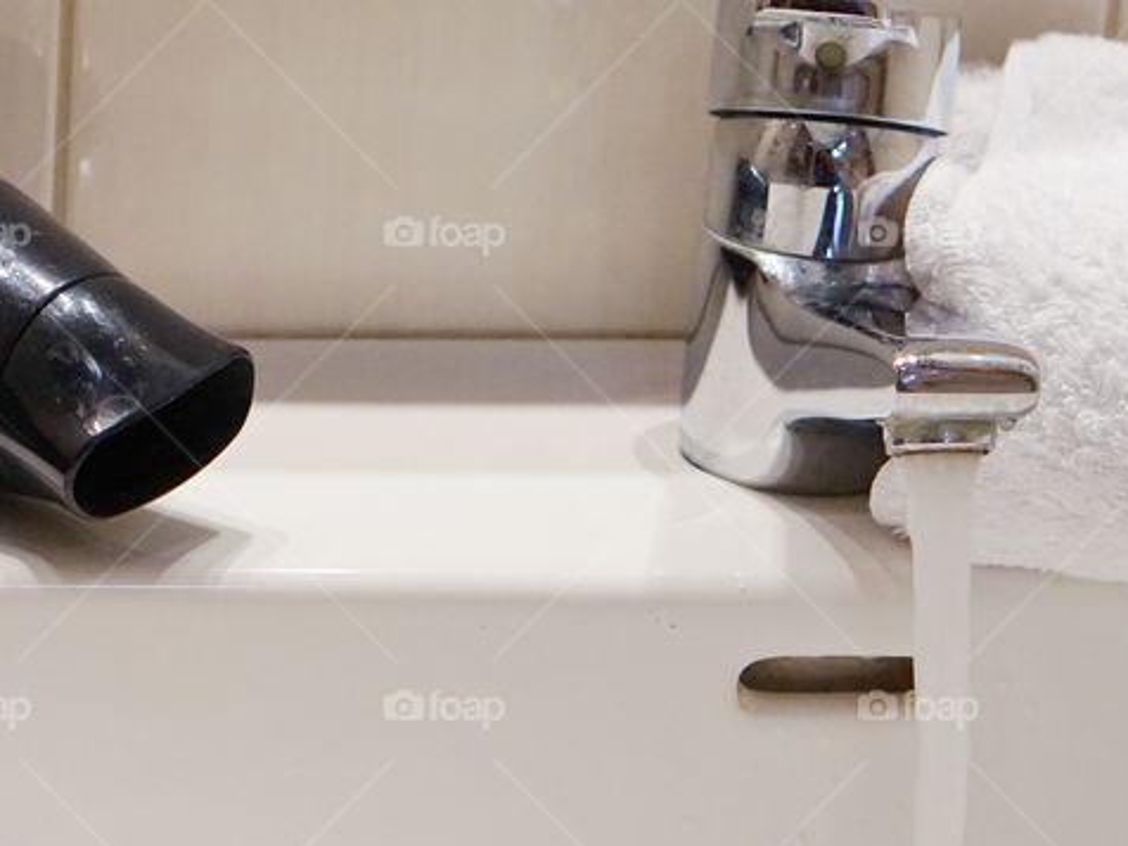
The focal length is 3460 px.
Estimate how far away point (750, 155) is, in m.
0.834
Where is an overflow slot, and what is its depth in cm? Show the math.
Position in the image: (825, 676)
Edge pixels: (738, 681), (913, 674)
Apparent span = sqrt((913 - 738)**2 + (681 - 674)**2) = 175 px
Real span ~ 4.2 cm
Distance from the camera = focal length * real span / apparent span = 3460 * 4.2 / 175 = 83.0 cm
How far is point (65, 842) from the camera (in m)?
0.792
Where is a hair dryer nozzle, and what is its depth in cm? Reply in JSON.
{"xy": [117, 399], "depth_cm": 77.8}
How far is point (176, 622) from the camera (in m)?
0.788
